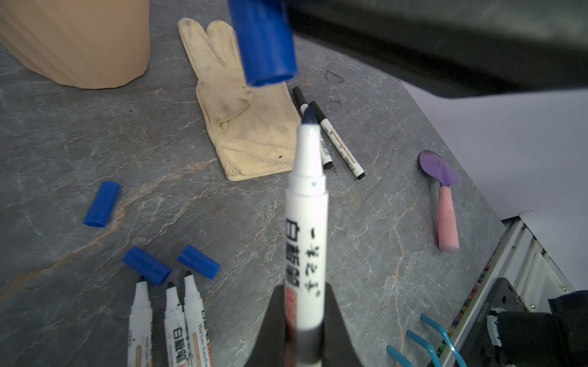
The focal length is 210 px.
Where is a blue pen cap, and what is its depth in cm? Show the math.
Location: (260, 19)
Edge pixels: (238, 45), (291, 32)
Size in pixels = √((291 − 238)² + (45 − 32)²) = 55 px
Physical size ≈ 1.2 cm
Distance from the camera = focal length × physical size / size in pixels = 210 × 1.2 / 55 = 4.6 cm
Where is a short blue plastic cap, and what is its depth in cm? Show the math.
Location: (156, 272)
Edge pixels: (126, 253), (166, 278)
Size in pixels = √((166 − 126)² + (278 − 253)²) = 47 px
Physical size ≈ 3.5 cm
Distance from the camera = focal length × physical size / size in pixels = 210 × 3.5 / 47 = 15.6 cm
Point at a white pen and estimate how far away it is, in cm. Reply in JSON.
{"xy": [139, 356], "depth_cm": 13.9}
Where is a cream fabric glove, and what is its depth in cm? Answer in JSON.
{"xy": [252, 119], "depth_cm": 27.5}
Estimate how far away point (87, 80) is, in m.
0.197
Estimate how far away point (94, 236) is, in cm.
16.6
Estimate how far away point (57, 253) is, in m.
0.153
